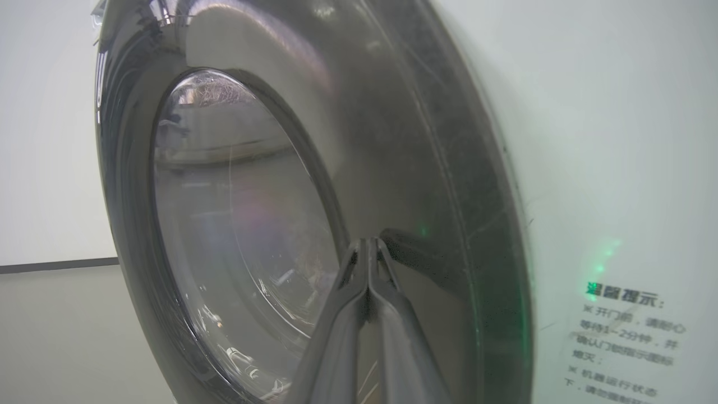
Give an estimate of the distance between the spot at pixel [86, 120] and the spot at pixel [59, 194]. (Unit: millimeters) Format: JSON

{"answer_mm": 364}

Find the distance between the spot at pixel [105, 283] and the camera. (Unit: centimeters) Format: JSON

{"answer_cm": 112.6}

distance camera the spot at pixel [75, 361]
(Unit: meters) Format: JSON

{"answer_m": 0.712}

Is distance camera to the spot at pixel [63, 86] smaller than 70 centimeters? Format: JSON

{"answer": false}

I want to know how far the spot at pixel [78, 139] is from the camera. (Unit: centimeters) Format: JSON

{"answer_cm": 114.4}

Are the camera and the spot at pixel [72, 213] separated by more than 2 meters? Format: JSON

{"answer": false}

